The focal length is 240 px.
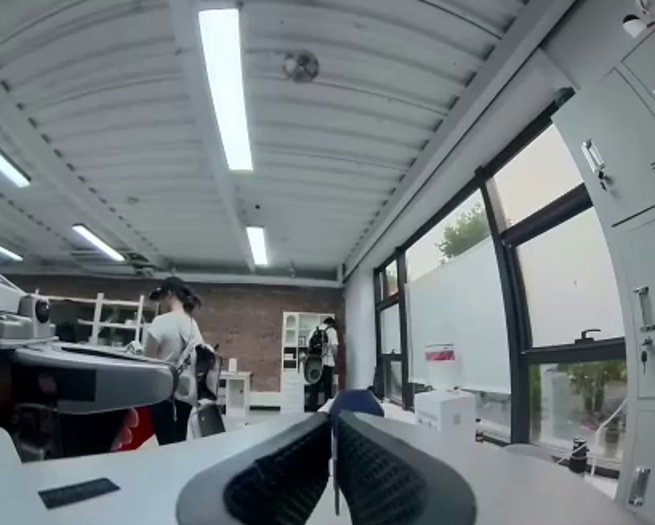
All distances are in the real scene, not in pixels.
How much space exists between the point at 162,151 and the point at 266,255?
6.583ft

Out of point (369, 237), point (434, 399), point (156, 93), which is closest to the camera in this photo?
point (434, 399)

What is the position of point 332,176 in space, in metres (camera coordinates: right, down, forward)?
(0.051, -0.950, 2.638)

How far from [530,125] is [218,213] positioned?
3.566 metres

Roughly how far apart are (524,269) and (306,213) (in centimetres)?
261.2

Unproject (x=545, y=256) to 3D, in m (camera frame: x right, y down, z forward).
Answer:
(1.433, -0.077, 1.277)

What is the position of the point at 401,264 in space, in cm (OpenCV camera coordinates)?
(106.2, 2.4, 340.5)

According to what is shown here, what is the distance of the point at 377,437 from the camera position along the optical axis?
0.073 m

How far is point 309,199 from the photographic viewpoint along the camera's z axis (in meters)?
3.023

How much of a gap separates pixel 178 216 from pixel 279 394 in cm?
356.1

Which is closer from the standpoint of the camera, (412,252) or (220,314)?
(412,252)

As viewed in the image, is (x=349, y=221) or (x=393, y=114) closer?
(x=393, y=114)

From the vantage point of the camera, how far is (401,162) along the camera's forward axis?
2.381 m

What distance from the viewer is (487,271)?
182.8 centimetres

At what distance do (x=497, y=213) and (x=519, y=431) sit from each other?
5.415 feet

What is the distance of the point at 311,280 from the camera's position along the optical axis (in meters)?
4.867

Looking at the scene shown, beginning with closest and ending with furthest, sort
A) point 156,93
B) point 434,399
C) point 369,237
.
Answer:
point 434,399 → point 156,93 → point 369,237

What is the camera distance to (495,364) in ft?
5.225

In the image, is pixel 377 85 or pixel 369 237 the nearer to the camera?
pixel 377 85

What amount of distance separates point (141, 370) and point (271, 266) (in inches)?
196.85

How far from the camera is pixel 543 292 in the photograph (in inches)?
49.78

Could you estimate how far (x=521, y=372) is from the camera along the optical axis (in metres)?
1.277

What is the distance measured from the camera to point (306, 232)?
12.496 ft
